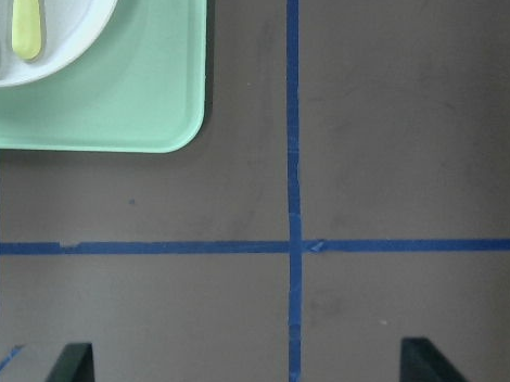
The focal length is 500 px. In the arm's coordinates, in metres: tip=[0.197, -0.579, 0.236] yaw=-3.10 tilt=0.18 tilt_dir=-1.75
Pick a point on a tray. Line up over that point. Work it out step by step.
Tray: at (130, 96)
Where the gripper would land: (212, 265)
Offset right in the picture ≈ -0.064 m
Offset up in the picture ≈ 0.139 m
Picture right, in the arm's axes = (cos(yaw), sin(yaw)) = (cos(-3.10), sin(-3.10)) = (-0.999, -0.042)
Picture up, in the arm's axes = (-sin(yaw), cos(yaw)) = (0.042, -0.999)
Move = offset right × picture right + offset up × picture up = -0.064 × (-0.999, -0.042) + 0.139 × (0.042, -0.999) = (0.070, -0.136) m
New position = tip + move = (0.197, -0.579) + (0.070, -0.136) = (0.267, -0.715) m
Distance to move = √(0.070² + (-0.136)²) = 0.153 m
Lined up already (within 0.02 m)? 0.153 ≥ 0.02, so no
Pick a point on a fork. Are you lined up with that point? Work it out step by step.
Fork: at (26, 27)
Where the gripper would land: (212, 265)
Offset right in the picture ≈ -0.143 m
Offset up in the picture ≈ 0.191 m
Picture right, in the arm's axes = (cos(yaw), sin(yaw)) = (cos(-3.10), sin(-3.10)) = (-0.999, -0.042)
Picture up, in the arm's axes = (-sin(yaw), cos(yaw)) = (0.042, -0.999)
Move = offset right × picture right + offset up × picture up = -0.143 × (-0.999, -0.042) + 0.191 × (0.042, -0.999) = (0.151, -0.185) m
New position = tip + move = (0.197, -0.579) + (0.151, -0.185) = (0.348, -0.764) m
Distance to move = √(0.151² + (-0.185)²) = 0.239 m
Lined up (within 0.02 m)? 0.239 ≥ 0.02, so no
